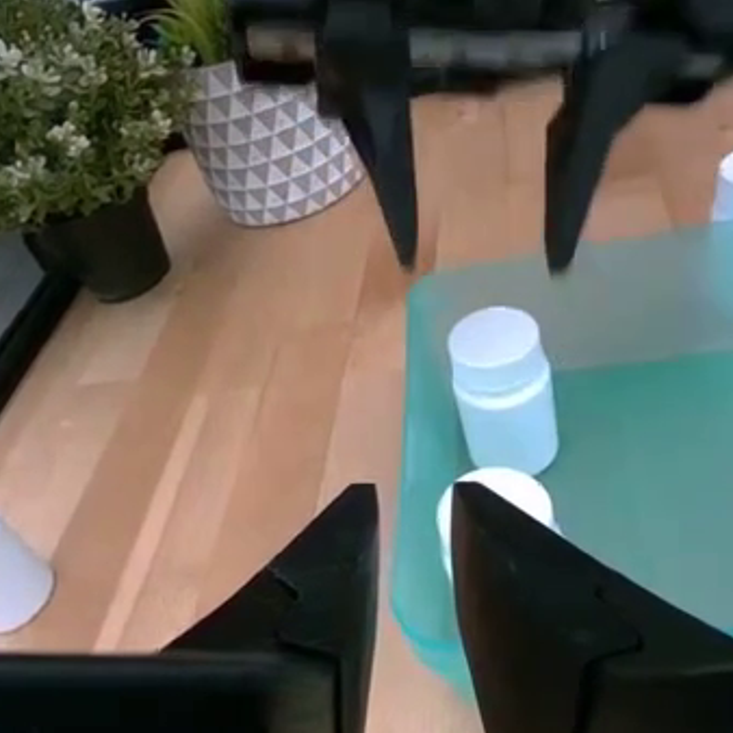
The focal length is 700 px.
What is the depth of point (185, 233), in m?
0.587
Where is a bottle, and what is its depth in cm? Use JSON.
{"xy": [502, 380], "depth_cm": 27.8}
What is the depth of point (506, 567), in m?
0.077
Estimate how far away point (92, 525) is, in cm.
36.9
